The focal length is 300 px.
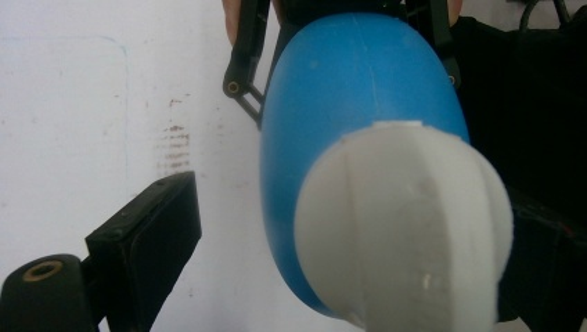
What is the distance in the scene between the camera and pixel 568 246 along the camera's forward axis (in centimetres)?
6.3

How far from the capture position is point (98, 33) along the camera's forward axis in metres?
0.373

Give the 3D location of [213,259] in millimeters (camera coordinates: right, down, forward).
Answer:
(-97, 113, 364)

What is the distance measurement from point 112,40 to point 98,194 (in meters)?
0.192

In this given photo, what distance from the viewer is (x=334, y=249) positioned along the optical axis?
0.066 m

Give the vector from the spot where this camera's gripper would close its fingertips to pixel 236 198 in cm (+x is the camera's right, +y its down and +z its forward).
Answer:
(-8.0, 3.2, 25.4)

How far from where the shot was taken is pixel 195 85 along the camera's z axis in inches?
14.68

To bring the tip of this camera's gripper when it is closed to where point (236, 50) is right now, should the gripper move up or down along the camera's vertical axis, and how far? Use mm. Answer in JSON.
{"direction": "up", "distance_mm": 58}

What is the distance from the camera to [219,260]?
1.195 ft

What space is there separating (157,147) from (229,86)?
0.886 feet

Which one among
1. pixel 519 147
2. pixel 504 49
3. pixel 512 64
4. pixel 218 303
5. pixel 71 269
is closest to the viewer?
pixel 71 269

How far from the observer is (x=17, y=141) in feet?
1.201

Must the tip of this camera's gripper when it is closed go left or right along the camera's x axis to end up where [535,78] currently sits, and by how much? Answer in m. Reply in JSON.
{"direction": "right", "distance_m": 0.308}

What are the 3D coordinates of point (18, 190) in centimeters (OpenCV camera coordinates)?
(-33.6, 2.9, 36.4)

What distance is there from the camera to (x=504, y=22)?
1039mm

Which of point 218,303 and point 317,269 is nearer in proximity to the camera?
point 317,269

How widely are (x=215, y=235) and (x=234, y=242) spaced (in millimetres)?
25

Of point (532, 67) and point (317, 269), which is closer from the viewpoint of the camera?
point (317, 269)

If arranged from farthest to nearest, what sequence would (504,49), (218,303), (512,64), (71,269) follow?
1. (504,49)
2. (512,64)
3. (218,303)
4. (71,269)

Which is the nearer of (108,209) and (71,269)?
(71,269)

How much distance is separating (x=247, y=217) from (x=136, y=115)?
18.7 cm

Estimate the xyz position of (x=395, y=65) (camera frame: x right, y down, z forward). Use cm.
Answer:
(2.7, -2.7, 7.9)

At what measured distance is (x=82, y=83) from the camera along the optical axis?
370mm

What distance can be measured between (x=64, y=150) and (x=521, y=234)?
449mm

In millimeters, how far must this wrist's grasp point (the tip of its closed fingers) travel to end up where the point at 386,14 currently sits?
75

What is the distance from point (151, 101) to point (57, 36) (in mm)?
144

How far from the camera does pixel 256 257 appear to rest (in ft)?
1.198
